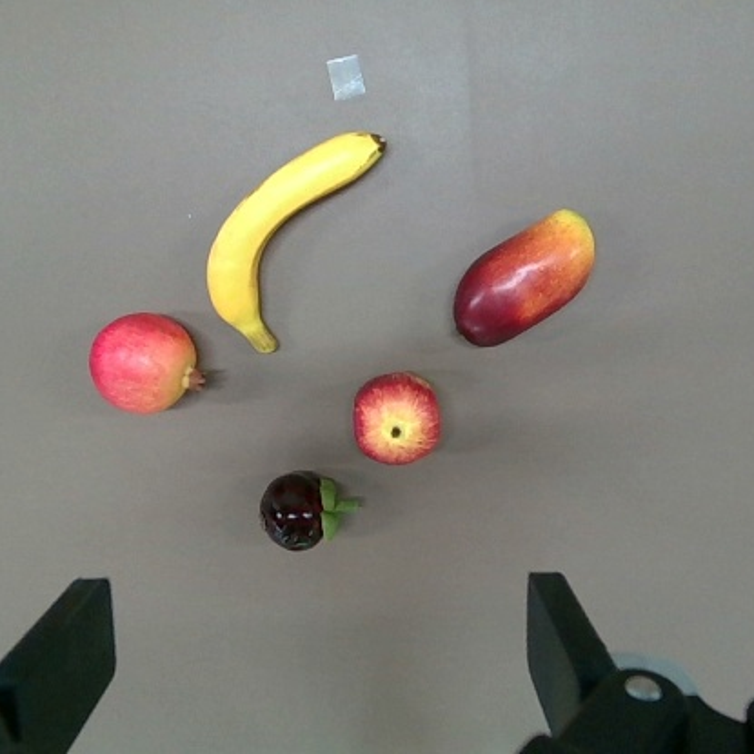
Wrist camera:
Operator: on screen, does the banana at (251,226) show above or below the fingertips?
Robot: In the image, the banana at (251,226) is above the fingertips.
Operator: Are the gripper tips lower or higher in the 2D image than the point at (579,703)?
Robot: In the 2D image, the gripper tips appear higher than the point at (579,703).
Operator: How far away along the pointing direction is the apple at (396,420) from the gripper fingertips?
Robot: The approach depth from the fingertips to the apple at (396,420) is about 13.9 inches.
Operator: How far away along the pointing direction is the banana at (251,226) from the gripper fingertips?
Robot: The approach depth from the fingertips to the banana at (251,226) is about 14.4 inches.
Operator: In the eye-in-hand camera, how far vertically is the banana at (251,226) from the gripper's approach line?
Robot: For the arm to point straight at the banana at (251,226), its up/down shift in the gripper's own frame is 4.1 inches up.
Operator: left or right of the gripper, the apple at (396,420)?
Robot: Compared with the jaws, the apple at (396,420) is off to the right.
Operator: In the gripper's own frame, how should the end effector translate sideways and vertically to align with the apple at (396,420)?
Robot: The sideways and vertical offset from the gripper's axis to the apple at (396,420) is 1.2 inches to the right and 1.5 inches down.
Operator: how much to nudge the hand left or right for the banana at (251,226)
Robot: The TCP must translate sideways to align with the banana at (251,226), by 3.0 inches to the left.
